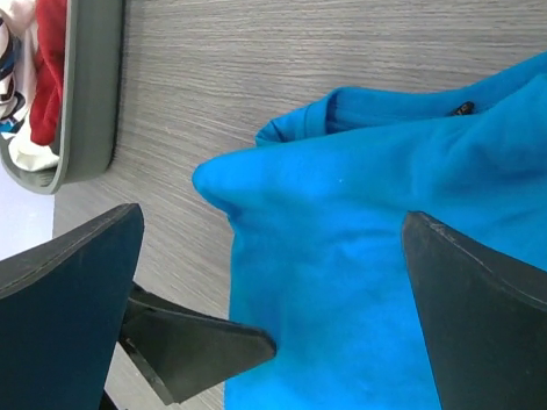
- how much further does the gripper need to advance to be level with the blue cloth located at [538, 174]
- The blue cloth located at [538, 174] is 2.2 cm ahead.
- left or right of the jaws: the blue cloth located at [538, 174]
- right
